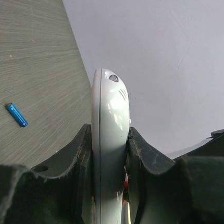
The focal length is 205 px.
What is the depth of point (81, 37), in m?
0.706
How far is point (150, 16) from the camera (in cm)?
66.3
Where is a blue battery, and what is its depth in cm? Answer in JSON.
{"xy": [17, 114], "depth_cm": 30.5}
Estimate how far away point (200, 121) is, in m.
0.737
